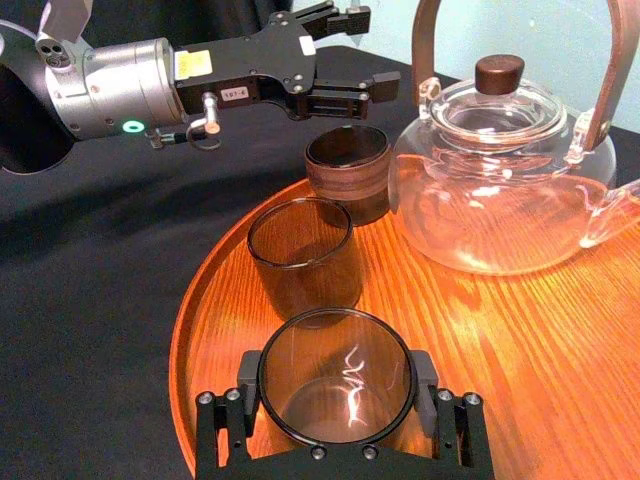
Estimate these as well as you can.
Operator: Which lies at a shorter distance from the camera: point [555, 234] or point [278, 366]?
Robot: point [278, 366]
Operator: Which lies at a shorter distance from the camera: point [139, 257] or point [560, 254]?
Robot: point [560, 254]
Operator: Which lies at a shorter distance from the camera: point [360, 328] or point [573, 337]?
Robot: point [360, 328]
